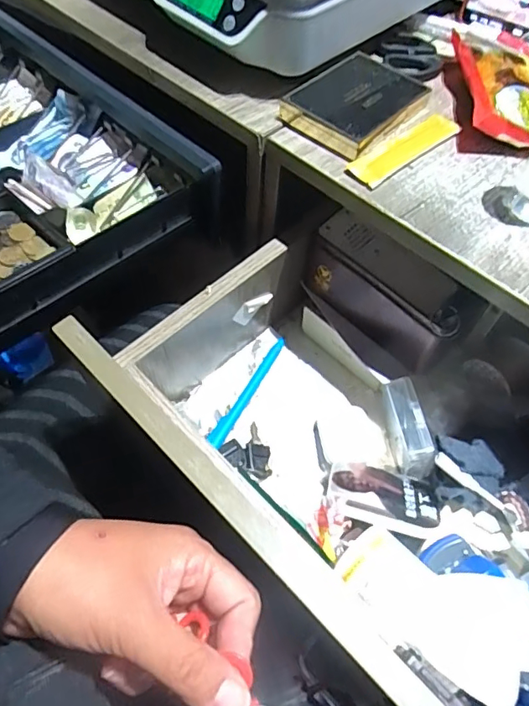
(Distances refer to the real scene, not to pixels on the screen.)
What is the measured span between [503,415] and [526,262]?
0.466ft

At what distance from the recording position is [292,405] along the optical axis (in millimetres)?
469

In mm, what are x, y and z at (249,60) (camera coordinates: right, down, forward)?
(-11, -221, 392)

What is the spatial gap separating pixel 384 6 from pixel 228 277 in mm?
242

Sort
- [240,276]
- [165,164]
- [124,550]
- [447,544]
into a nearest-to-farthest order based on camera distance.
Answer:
[124,550], [447,544], [240,276], [165,164]

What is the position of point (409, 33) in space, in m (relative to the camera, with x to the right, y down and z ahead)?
(0.129, -0.284, 0.464)

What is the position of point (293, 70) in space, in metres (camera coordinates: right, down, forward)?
(0.022, -0.213, 0.394)

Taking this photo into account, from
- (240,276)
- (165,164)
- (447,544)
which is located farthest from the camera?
(165,164)

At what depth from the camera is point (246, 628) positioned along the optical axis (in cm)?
24.2

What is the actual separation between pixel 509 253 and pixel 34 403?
1.309 feet

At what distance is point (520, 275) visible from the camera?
12.66 inches

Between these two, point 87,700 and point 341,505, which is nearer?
point 87,700

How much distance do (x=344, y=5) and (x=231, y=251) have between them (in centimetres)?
20.6

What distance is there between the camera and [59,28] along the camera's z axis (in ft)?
1.712

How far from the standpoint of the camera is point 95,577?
0.215m

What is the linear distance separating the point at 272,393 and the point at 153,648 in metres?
0.283

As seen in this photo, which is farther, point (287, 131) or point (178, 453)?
point (287, 131)

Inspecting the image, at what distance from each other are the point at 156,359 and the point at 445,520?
0.915ft

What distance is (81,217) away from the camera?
46.3cm

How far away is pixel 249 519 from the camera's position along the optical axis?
268mm

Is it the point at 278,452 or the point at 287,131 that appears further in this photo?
the point at 278,452

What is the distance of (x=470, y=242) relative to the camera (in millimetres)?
335

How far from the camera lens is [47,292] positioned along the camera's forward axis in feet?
1.314
